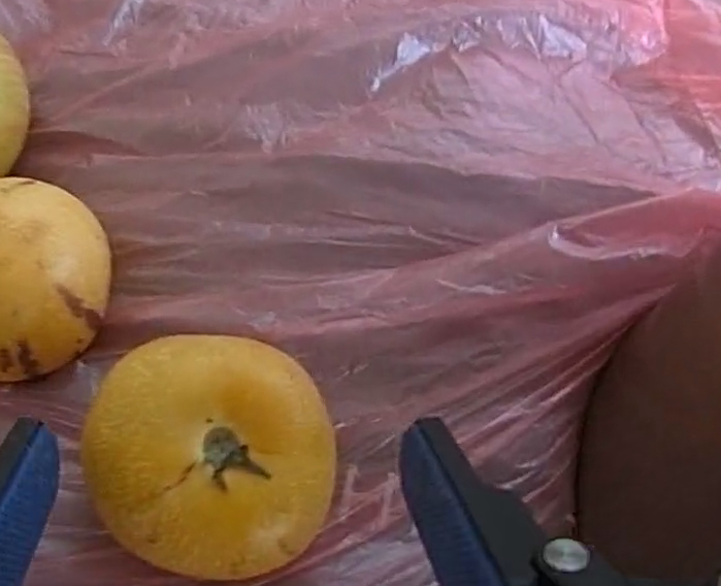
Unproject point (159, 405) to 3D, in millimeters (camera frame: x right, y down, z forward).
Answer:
(-37, 21, 113)

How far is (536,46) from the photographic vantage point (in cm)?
21.6

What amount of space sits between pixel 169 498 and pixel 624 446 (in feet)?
0.354

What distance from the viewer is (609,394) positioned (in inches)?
6.47

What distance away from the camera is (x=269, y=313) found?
0.502ft

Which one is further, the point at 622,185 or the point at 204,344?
the point at 622,185

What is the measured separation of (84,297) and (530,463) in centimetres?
11.9

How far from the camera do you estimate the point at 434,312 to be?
0.161 m

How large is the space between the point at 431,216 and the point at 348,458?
0.069 meters

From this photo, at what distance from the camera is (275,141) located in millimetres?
180

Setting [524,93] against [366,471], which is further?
[524,93]

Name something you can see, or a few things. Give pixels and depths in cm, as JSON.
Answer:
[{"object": "yellow-orange fruit", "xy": [208, 455], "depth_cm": 11.1}]

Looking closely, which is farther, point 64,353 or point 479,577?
point 64,353

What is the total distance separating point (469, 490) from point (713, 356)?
2.54 inches

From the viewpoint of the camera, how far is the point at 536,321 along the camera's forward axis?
0.550 ft

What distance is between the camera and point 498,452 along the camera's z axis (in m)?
0.156

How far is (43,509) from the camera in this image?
96 mm

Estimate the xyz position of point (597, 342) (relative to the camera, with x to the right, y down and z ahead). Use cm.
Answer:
(6.9, 1.4, 17.4)
